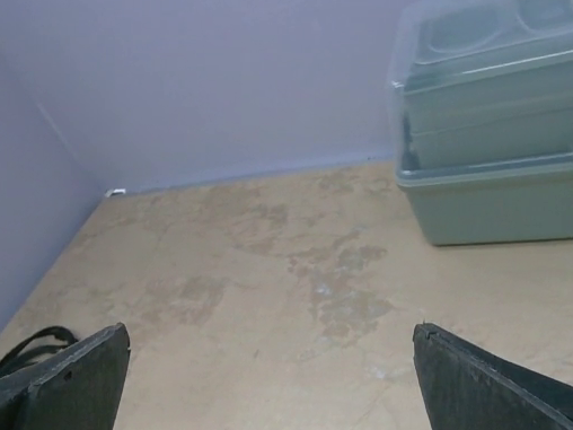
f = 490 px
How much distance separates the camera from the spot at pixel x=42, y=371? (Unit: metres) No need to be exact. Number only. 0.10
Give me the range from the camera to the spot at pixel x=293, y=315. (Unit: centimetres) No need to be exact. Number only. 57
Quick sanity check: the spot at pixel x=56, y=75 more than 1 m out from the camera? no
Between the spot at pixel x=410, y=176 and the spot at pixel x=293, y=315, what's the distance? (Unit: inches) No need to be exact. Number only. 8
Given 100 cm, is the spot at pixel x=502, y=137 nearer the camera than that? yes
